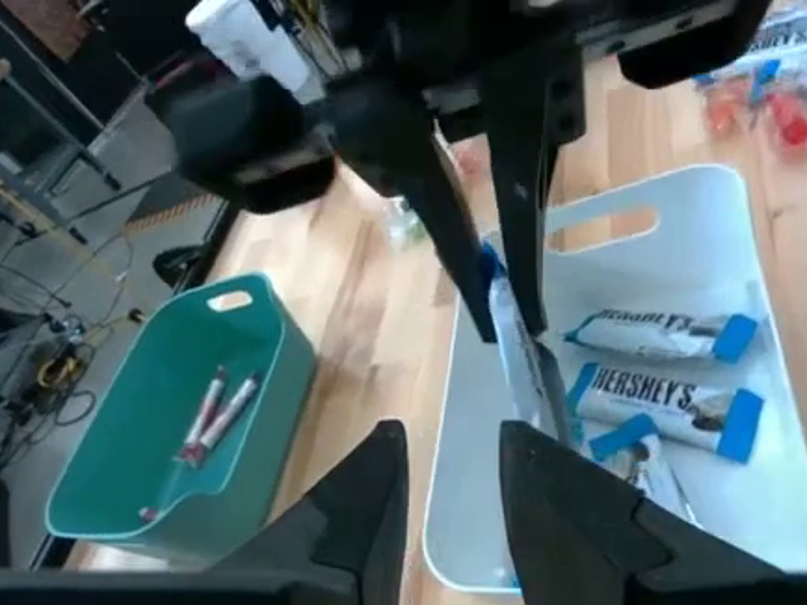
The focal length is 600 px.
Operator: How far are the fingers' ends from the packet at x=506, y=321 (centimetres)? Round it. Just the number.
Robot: 7
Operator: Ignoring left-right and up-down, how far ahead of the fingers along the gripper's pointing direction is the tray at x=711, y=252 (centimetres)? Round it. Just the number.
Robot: 21
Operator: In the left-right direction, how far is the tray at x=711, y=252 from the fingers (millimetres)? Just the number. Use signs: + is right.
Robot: +148
